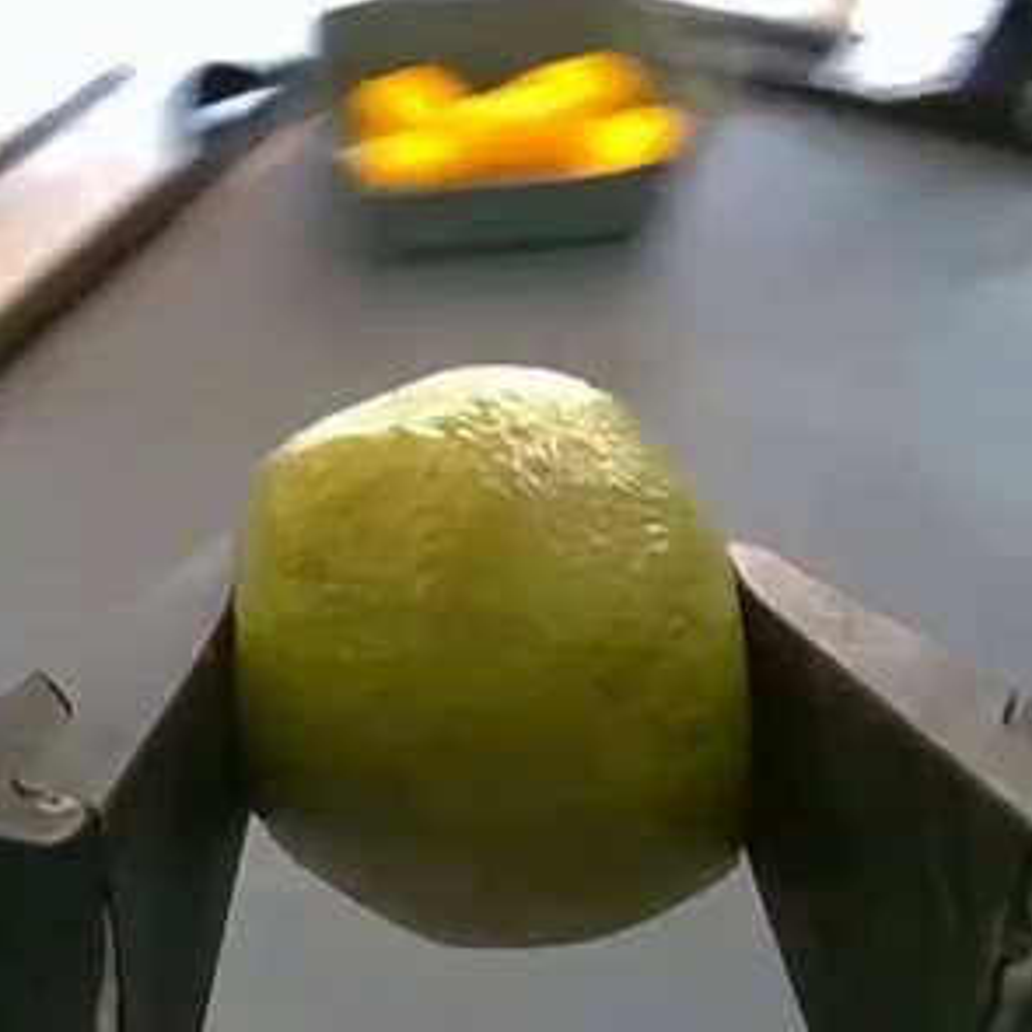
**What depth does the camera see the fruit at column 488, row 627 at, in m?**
Its depth is about 0.083 m.

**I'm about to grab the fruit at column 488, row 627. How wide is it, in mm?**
40 mm

